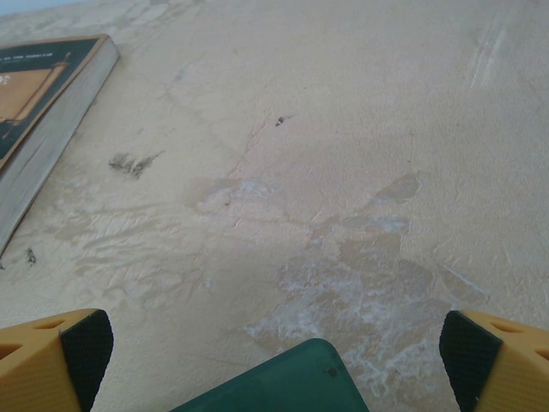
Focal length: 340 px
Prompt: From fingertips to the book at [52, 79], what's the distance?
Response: ~25.9 cm

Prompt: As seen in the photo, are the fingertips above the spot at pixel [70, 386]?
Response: yes

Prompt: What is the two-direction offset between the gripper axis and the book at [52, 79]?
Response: left by 16.6 cm / up by 4.3 cm

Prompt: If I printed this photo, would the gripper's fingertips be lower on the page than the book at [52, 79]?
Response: yes

